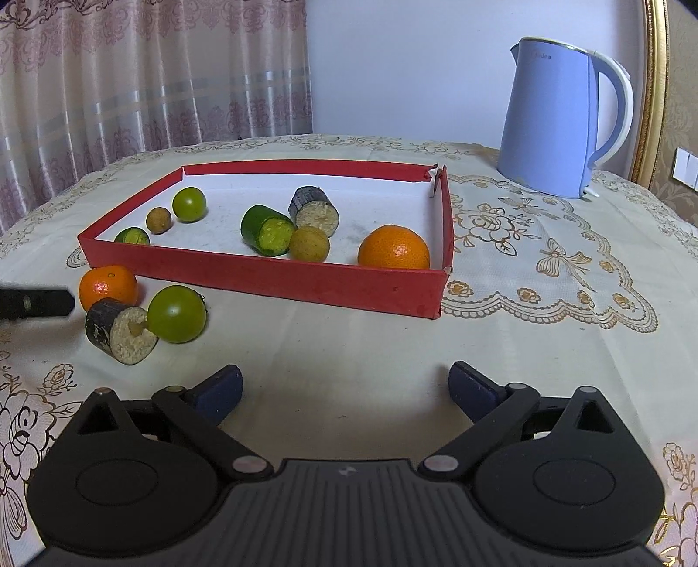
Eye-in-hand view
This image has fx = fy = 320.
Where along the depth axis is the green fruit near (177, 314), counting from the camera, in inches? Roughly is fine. 6 in
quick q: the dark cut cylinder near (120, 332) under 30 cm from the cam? yes
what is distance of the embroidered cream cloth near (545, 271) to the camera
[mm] 233 mm
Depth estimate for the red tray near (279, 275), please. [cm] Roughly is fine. 19 cm
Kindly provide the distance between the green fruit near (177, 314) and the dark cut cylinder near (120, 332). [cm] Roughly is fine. 4 cm
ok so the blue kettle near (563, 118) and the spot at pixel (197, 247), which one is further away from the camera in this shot the blue kettle near (563, 118)
